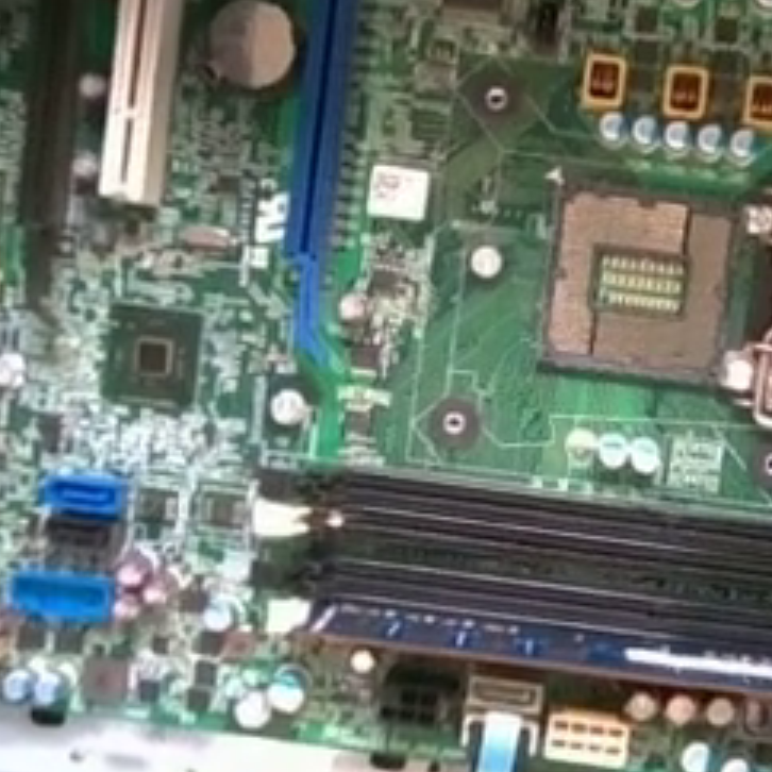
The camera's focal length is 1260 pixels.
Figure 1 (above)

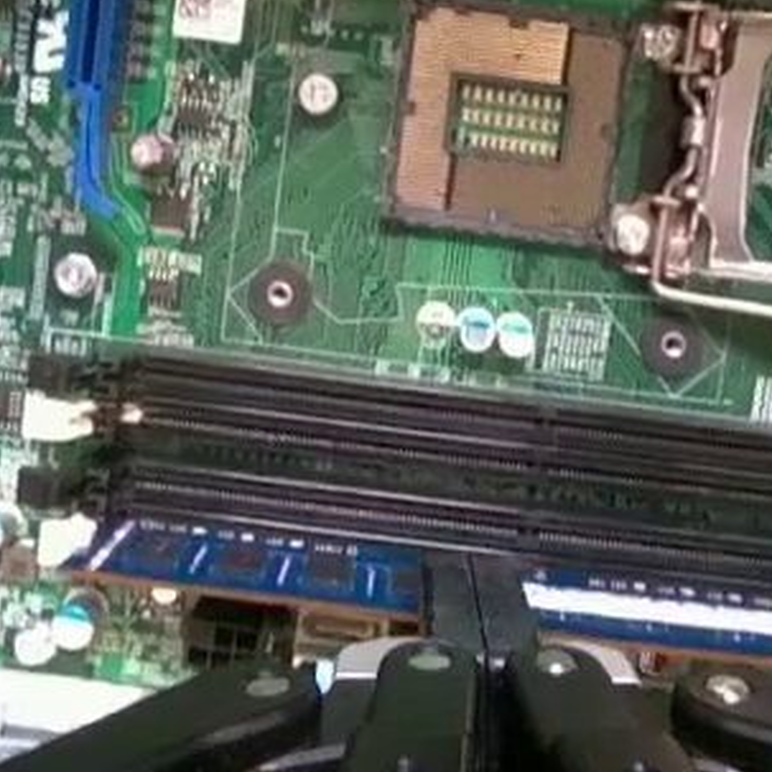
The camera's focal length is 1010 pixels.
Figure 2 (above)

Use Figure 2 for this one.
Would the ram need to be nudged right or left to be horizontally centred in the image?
right
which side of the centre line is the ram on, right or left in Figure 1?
right
